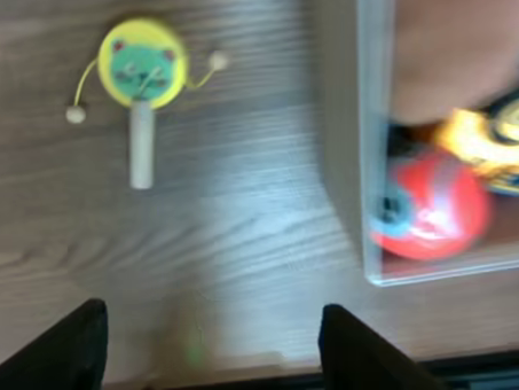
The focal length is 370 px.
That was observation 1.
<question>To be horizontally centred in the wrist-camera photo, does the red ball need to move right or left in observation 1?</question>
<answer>left</answer>
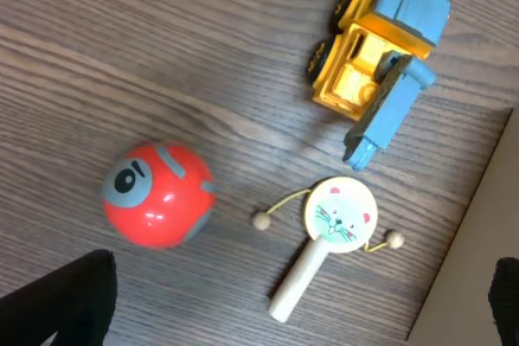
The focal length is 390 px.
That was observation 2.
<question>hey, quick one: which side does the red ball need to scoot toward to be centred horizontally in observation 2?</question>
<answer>right</answer>
